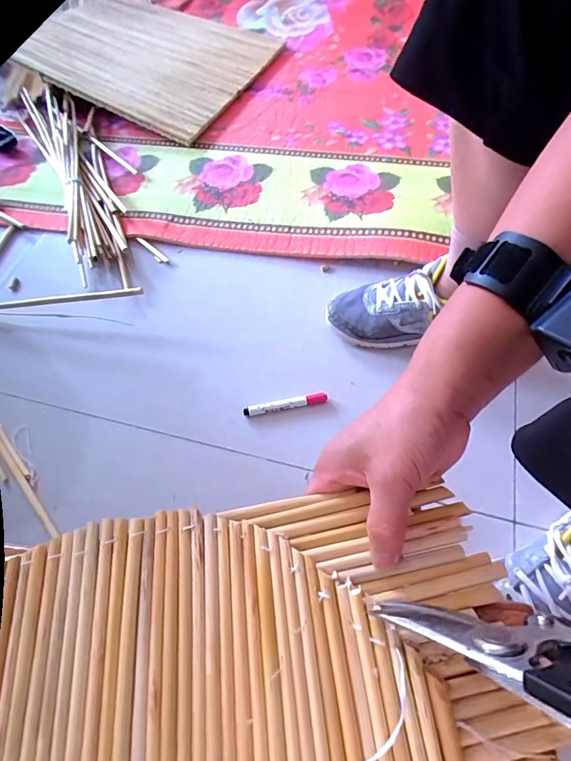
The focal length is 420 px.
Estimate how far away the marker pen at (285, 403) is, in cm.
56.7
